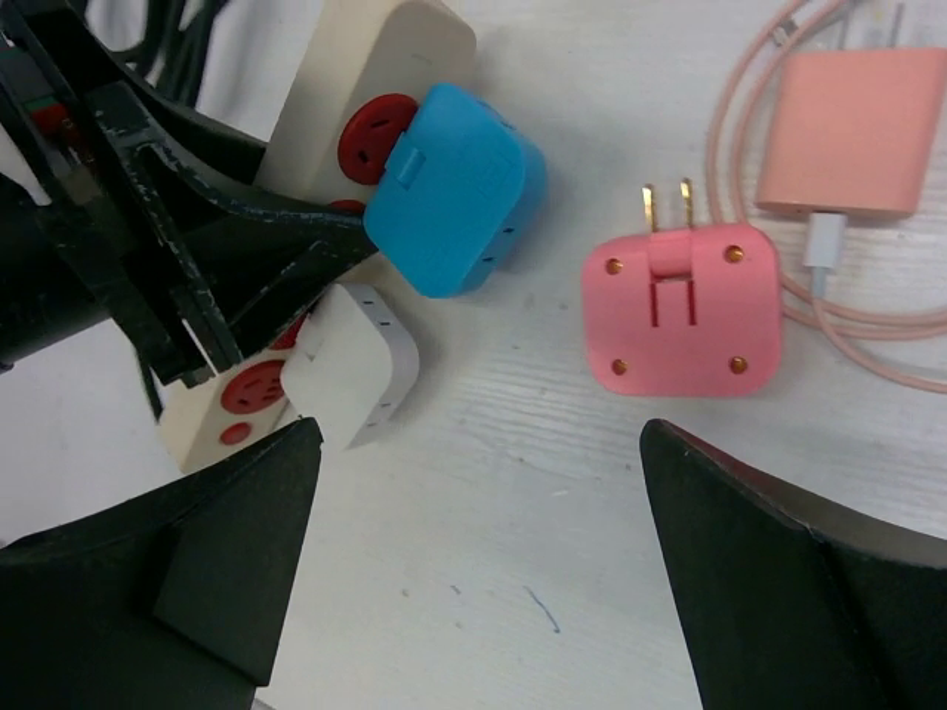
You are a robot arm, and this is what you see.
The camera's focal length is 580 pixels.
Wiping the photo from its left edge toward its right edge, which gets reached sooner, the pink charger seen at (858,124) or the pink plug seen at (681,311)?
The pink plug.
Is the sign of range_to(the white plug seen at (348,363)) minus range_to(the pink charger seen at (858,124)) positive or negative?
Positive.
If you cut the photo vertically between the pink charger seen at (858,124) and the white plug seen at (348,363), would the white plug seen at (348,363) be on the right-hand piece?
No.
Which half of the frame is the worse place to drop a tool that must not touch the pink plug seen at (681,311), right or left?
Right.
